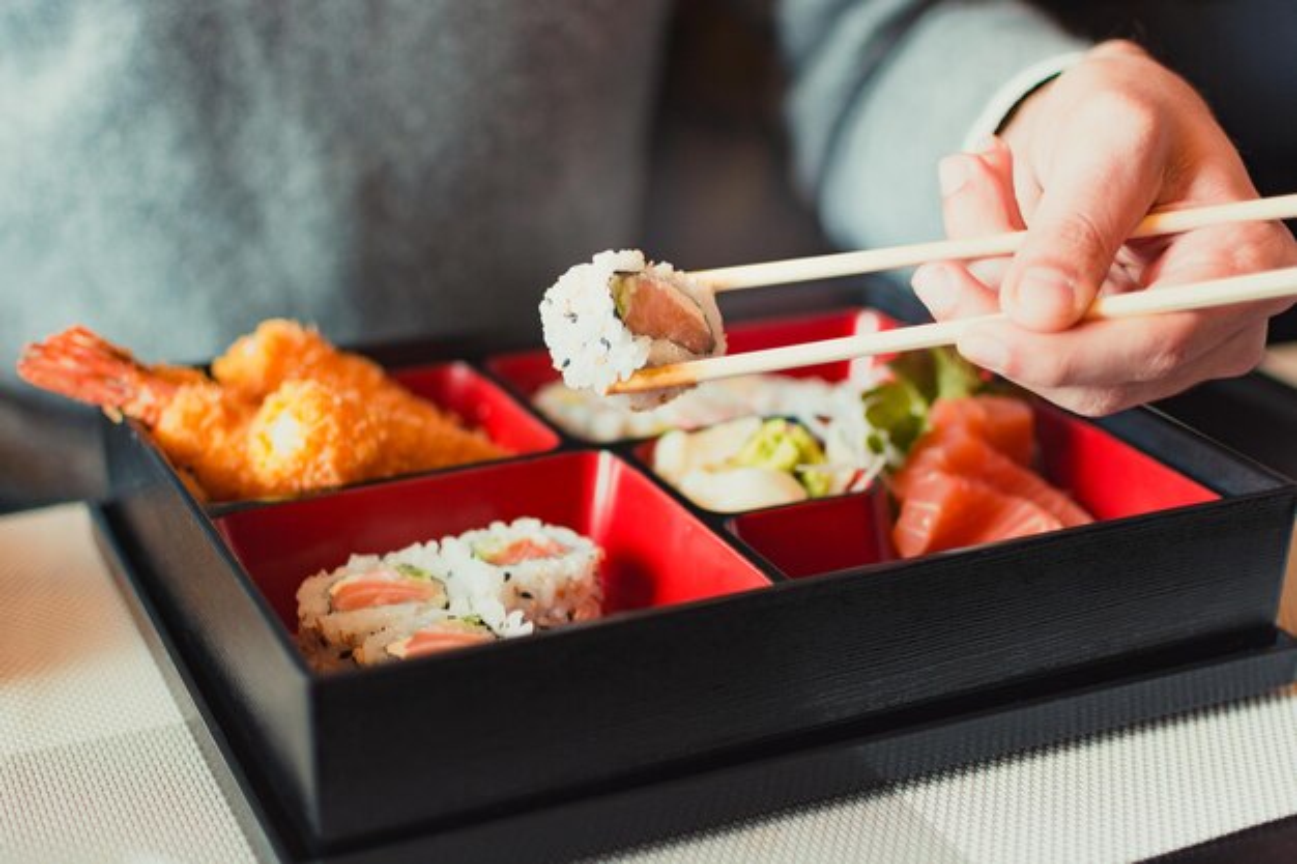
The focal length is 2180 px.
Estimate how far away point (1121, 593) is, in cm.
45.4
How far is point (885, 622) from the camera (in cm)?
42.7
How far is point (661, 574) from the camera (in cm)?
49.9
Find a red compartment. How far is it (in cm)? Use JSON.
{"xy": [483, 498], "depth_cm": 51.4}
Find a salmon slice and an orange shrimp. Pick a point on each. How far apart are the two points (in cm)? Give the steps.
Salmon slice: pixel (989, 473), depth ≈ 53.2 cm
Orange shrimp: pixel (264, 413), depth ≈ 51.3 cm
Difference in the image plane ≈ 17.5 cm
Depth difference = 53.2 − 51.3 = 1.9 cm
Straight-line distance = √(difference in the image plane² + depth difference²) = √(17.5² + 1.9²) = 17.6 cm
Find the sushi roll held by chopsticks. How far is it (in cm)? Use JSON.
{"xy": [628, 322], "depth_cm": 41.6}
